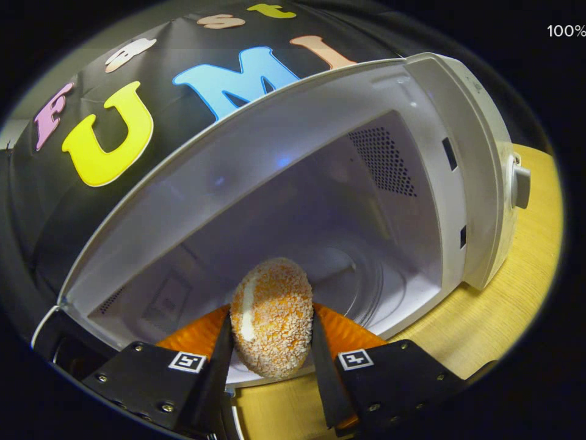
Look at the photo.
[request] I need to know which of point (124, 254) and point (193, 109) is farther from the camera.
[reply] point (193, 109)
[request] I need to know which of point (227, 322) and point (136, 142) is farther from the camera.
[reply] point (136, 142)
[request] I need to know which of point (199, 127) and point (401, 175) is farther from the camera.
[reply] point (199, 127)
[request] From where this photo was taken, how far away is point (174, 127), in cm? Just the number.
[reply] 37.4
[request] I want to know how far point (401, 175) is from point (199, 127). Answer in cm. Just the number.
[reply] 47.3
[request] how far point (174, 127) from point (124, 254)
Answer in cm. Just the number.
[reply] 47.7
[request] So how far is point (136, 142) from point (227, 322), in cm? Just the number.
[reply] 52.6
